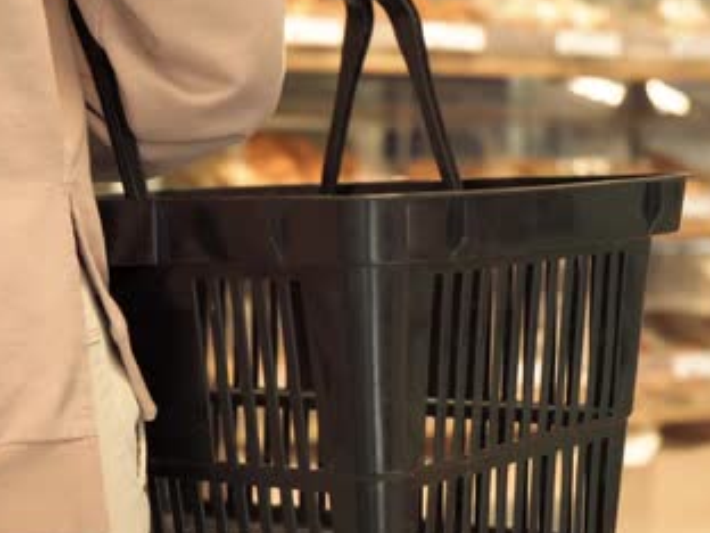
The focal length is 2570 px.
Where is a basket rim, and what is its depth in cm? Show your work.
Location: (401, 187)
Edges: (101, 197), (688, 174)
Apparent size = sqrt((688 - 101)**2 + (197 - 174)**2) = 587 px
Actual size ~ 40.0 cm
Distance from the camera = focal length * actual size / apparent size = 2570 * 40.0 / 587 = 175.1 cm
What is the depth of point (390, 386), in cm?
149.8
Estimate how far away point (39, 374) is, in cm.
144.7
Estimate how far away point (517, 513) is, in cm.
158.2
